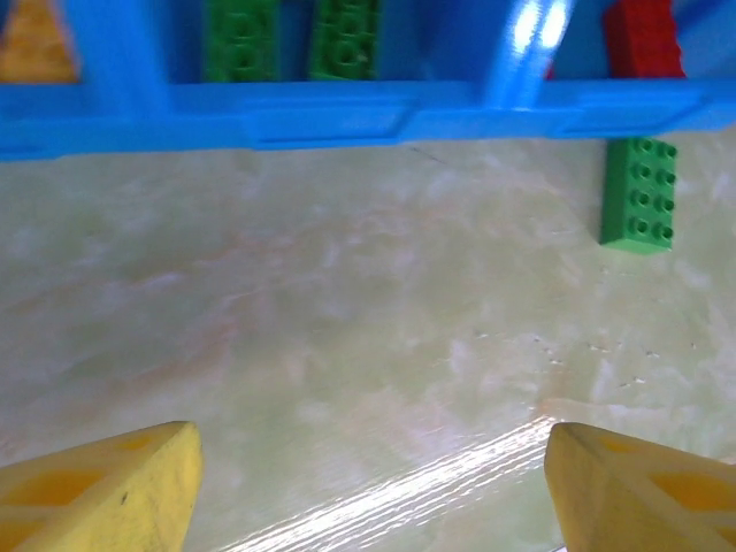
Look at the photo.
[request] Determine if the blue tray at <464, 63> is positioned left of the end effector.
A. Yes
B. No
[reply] B.
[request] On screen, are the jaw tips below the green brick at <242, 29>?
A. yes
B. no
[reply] A.
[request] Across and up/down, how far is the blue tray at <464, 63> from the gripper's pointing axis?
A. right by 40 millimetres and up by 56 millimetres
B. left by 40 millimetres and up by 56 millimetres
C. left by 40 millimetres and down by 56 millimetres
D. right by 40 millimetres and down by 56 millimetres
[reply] A.
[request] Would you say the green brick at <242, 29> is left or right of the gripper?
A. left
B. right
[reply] A.
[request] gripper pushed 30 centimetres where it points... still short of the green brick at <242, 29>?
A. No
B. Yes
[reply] A.
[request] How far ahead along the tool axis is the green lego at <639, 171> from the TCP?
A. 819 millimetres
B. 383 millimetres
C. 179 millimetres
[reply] C.
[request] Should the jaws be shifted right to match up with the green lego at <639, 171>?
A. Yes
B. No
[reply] A.
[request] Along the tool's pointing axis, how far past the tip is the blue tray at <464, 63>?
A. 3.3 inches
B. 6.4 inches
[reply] B.
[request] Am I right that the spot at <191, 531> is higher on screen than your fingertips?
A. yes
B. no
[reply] B.
